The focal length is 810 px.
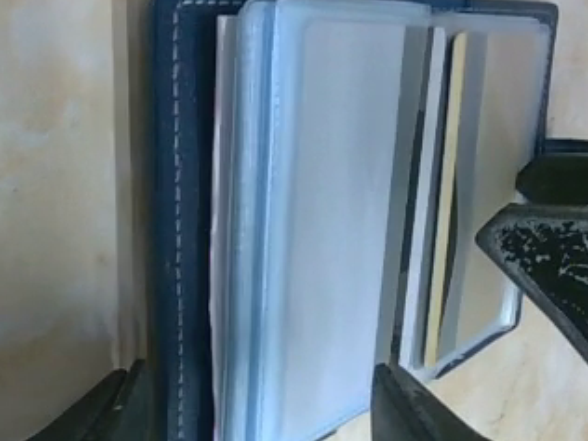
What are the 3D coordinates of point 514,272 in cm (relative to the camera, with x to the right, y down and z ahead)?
(5.3, 1.3, 19.6)

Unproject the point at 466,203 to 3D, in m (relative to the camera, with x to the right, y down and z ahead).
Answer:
(0.046, -0.004, 0.218)

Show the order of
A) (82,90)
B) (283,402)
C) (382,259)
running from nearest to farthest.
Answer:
(82,90) → (283,402) → (382,259)

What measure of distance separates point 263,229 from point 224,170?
0.57 inches

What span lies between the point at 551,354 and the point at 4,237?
24.6cm

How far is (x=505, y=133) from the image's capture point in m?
0.232

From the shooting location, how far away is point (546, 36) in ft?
0.815

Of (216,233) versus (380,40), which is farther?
(380,40)

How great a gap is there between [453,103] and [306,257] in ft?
0.208

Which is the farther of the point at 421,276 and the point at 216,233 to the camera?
the point at 421,276

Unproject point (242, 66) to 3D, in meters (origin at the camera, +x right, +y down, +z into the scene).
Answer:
(-0.009, -0.027, 0.142)

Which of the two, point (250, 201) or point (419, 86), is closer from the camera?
point (250, 201)

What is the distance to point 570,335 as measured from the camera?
7.55 inches

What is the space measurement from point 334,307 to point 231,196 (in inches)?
1.67

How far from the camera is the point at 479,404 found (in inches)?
10.81

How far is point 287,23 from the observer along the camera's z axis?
0.485 ft

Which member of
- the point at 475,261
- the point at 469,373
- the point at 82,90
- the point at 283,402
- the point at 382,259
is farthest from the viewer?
the point at 469,373

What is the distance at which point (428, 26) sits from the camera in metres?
0.187

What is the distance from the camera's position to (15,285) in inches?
5.04

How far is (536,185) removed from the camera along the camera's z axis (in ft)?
0.796

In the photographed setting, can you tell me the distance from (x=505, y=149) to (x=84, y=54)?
0.140 m

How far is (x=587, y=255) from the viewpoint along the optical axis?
184 millimetres

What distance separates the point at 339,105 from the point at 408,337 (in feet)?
0.230
